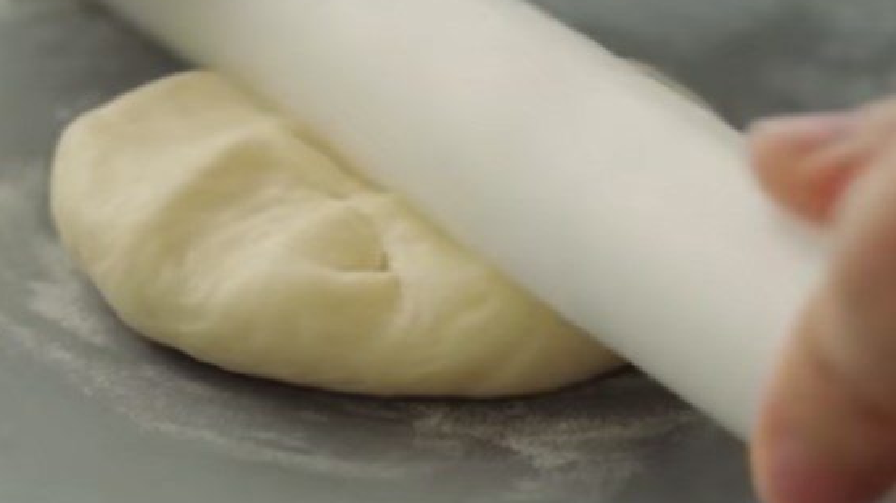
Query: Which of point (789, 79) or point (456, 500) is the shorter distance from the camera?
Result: point (456, 500)
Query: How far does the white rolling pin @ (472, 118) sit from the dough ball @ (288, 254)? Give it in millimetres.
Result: 31
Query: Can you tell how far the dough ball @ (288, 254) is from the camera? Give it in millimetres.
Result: 467
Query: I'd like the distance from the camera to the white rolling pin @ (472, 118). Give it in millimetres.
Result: 463
